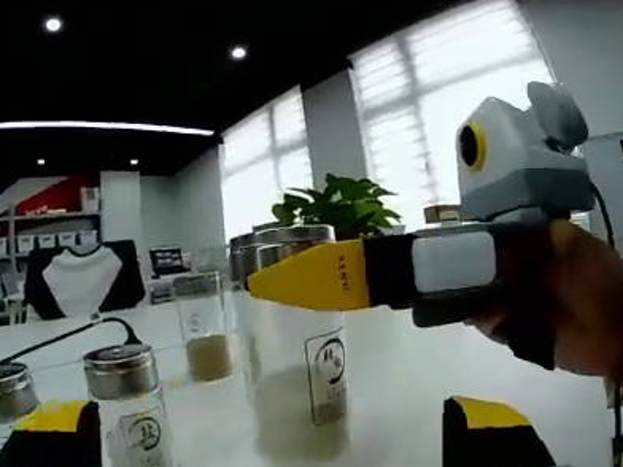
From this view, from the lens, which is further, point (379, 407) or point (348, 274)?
point (379, 407)

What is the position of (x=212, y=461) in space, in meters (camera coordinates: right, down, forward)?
(-0.064, 0.153, 0.179)

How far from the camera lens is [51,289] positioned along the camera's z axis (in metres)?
0.902

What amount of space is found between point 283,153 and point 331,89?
3.041 feet

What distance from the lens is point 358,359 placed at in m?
0.382

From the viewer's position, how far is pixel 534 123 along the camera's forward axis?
13.6cm

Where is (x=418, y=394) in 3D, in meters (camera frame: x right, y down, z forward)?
(0.099, 0.141, 0.262)

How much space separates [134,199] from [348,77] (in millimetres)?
3895

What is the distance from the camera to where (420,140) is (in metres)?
2.515

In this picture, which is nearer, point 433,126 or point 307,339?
point 307,339

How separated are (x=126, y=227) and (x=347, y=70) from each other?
3960mm

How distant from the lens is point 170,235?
5220 millimetres

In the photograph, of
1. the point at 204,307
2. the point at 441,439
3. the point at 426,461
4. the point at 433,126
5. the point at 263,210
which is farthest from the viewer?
the point at 263,210

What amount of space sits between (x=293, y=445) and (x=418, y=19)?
3126 mm

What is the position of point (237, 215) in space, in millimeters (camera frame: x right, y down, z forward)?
(-959, -244, 4273)

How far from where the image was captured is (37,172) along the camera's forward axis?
12.607 ft

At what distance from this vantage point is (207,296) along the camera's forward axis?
347mm

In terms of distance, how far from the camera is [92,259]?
3.382ft

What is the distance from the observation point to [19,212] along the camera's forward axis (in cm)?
356.9

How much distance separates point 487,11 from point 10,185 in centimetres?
627.0

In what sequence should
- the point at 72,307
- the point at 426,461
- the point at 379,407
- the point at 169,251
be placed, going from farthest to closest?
the point at 169,251 > the point at 72,307 > the point at 379,407 > the point at 426,461

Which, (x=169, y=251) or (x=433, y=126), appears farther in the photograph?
(x=169, y=251)

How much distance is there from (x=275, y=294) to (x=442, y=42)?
2.889 metres
